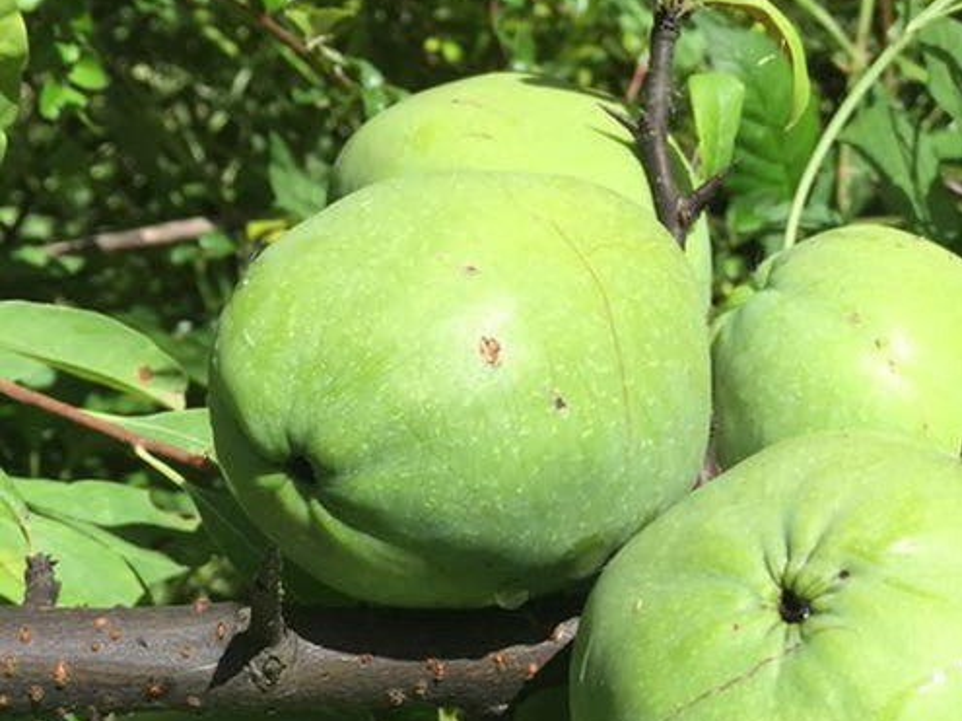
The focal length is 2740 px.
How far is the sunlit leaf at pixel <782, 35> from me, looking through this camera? 41.4 cm.
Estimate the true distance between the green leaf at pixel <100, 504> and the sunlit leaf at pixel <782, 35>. 13.3 cm.
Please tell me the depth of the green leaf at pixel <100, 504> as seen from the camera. 44.3 cm.
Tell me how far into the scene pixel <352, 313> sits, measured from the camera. 34.4 cm.
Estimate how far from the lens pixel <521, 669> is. 37.1 cm.
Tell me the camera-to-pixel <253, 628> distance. 35.8 cm.
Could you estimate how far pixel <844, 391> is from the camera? 37.6 cm.
